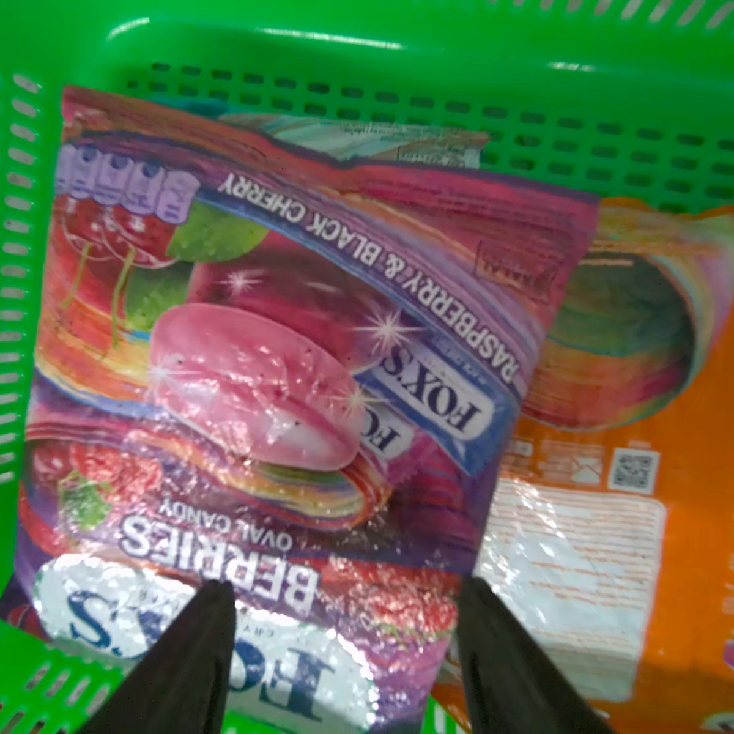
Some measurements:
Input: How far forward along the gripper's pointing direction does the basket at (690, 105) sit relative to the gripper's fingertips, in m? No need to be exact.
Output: 0.08
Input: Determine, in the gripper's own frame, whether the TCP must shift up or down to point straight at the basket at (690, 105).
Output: up
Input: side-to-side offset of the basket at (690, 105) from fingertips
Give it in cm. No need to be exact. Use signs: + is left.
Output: -10
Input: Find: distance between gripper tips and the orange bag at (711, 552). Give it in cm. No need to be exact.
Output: 10
